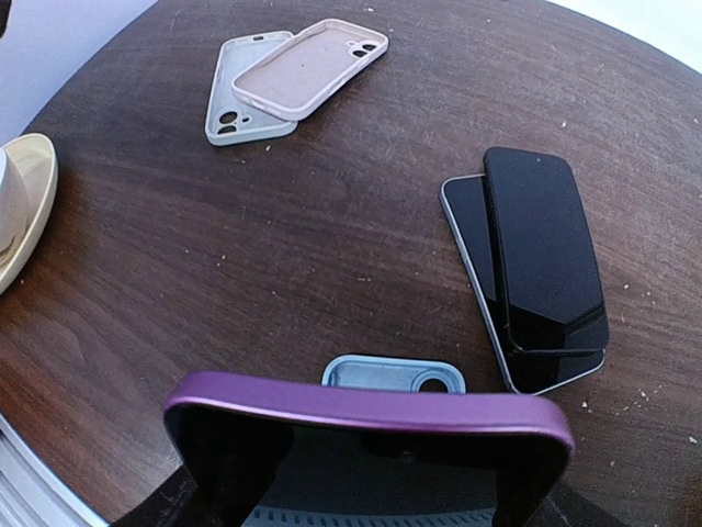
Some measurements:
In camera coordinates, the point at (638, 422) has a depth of 173 millimeters.
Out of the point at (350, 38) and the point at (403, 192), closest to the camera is the point at (403, 192).
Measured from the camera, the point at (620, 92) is 301 millimeters away.
